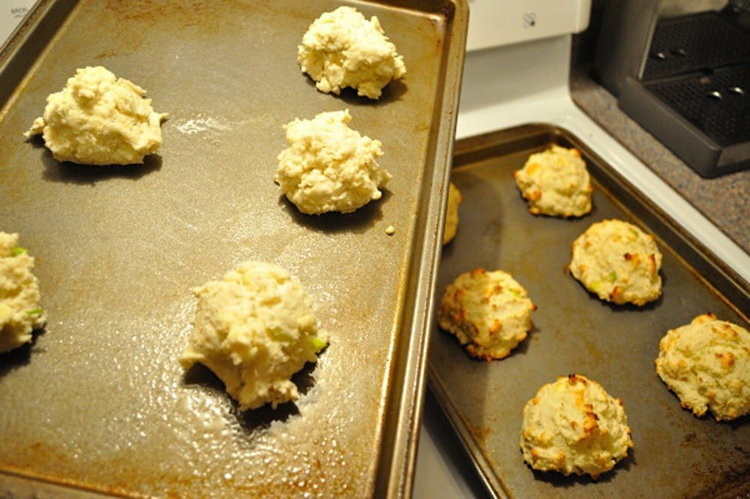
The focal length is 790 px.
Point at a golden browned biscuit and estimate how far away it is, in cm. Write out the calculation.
Location: (574, 428)
Endpoints: (523, 424), (628, 433)
Size in the image = sqrt((628 - 523)^2 + (433 - 424)^2) = 105 px
Real size: about 6.8 cm
Depth = focal length * real size / size in the image = 790 * 6.8 / 105 = 51.2 cm
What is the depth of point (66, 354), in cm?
38.9
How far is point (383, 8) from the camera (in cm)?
56.3
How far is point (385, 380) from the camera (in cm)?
39.4
